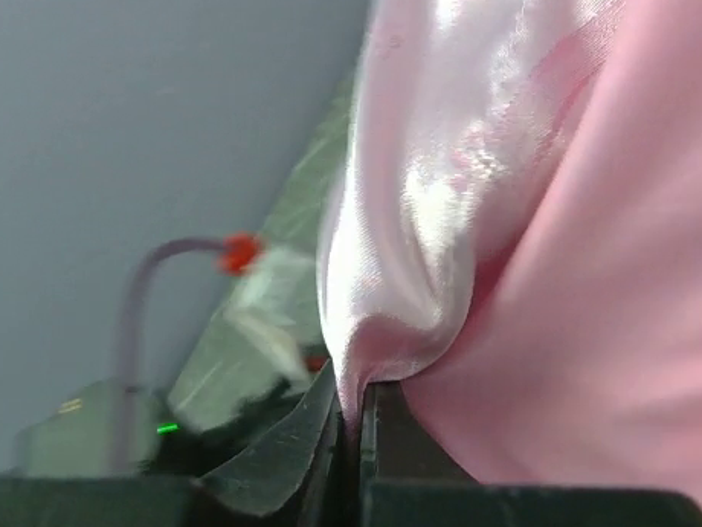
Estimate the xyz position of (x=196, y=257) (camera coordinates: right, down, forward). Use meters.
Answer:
(-0.187, -0.007, 0.738)

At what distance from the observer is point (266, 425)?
0.309m

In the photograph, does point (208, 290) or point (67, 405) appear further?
point (208, 290)

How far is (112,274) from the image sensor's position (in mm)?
690

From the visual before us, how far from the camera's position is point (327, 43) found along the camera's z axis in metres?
0.718

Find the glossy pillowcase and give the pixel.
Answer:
(643, 240)

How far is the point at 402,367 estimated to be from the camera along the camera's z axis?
13.7 cm

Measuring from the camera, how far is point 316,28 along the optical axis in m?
0.705

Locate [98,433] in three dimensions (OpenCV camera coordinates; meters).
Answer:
(-0.105, 0.070, 0.249)

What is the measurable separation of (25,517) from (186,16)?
66.5 cm

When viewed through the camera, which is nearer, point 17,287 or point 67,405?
point 67,405

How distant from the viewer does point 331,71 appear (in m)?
0.736

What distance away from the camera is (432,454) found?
8.5cm

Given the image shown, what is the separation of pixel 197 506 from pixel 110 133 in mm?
657

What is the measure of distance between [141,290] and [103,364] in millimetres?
102

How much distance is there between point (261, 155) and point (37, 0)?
266mm

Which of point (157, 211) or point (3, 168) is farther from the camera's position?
point (157, 211)

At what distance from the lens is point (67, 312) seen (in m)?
0.681
